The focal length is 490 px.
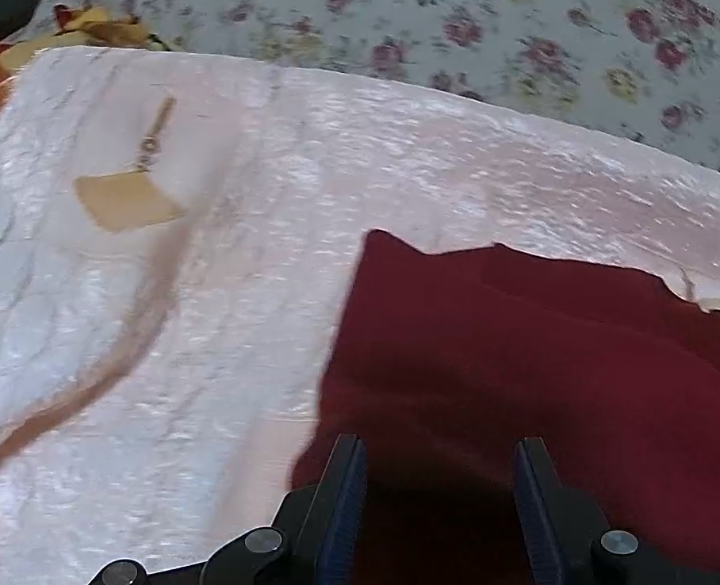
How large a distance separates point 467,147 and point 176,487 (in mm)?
257

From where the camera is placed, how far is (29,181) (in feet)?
0.79

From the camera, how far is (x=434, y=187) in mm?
316

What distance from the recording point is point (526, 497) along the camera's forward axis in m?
0.09

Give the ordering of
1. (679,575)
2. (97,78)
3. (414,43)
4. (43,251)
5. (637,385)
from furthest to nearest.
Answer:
(414,43) > (97,78) > (43,251) > (637,385) > (679,575)

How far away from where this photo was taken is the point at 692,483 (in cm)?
15.3

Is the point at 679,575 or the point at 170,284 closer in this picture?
the point at 679,575

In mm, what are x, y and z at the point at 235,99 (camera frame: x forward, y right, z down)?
(313, -88, -133)

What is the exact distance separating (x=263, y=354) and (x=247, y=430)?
46 mm

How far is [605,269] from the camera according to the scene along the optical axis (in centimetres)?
27.8

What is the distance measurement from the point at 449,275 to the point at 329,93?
0.17m

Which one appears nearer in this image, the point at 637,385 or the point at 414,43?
the point at 637,385

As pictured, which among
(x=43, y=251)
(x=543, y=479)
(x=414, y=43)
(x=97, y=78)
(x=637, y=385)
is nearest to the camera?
(x=543, y=479)

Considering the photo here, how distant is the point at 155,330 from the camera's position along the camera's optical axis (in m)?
0.25

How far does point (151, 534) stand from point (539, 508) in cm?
16.5

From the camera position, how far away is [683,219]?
0.27 meters

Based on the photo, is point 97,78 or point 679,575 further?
point 97,78

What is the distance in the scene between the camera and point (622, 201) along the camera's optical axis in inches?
11.01

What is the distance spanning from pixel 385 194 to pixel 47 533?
27.6 centimetres

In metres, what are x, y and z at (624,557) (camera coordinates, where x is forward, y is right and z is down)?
(0.063, 0.042, 0.044)

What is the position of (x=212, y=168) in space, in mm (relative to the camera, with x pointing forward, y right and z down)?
(296, -95, -79)

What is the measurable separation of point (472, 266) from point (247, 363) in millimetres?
132

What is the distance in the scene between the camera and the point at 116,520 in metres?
0.18
